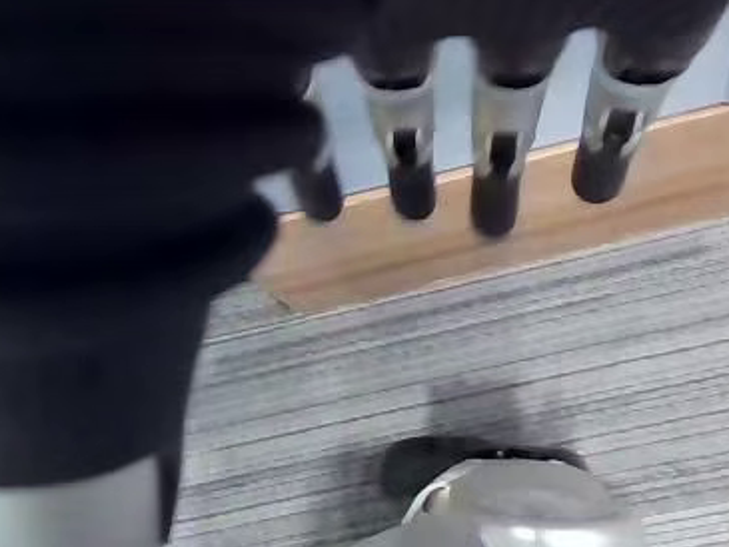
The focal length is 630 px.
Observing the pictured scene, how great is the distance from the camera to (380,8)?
6.8 centimetres

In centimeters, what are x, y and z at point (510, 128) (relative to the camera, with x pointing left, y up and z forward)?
(-4.3, 4.2, 18.3)

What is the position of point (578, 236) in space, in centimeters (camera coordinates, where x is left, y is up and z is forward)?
(-19.6, 3.4, 56.6)

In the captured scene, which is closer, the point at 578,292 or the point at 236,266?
the point at 236,266

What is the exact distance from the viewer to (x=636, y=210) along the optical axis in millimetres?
541

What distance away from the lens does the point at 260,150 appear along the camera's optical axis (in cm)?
6.2

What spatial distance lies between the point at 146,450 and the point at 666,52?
11.0 centimetres

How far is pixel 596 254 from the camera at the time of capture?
58.1 cm

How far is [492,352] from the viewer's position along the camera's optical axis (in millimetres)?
578

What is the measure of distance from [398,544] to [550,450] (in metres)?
0.345

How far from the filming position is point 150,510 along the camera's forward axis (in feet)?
0.232

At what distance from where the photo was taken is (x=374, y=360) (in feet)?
1.987

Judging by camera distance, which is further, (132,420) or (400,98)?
(400,98)

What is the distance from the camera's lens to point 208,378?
0.647 meters

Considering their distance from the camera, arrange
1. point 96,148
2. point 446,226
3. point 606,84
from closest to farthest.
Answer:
point 96,148, point 606,84, point 446,226

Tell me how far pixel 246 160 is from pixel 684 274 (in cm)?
57.7

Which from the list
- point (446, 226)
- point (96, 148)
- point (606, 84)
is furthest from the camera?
point (446, 226)

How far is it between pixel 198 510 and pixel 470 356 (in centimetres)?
29.7

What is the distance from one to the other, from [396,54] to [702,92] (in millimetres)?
361

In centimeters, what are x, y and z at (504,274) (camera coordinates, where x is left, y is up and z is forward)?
(-13.5, -0.1, 59.7)

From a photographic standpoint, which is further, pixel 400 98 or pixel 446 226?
pixel 446 226

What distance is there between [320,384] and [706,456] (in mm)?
347

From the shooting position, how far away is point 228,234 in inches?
2.43
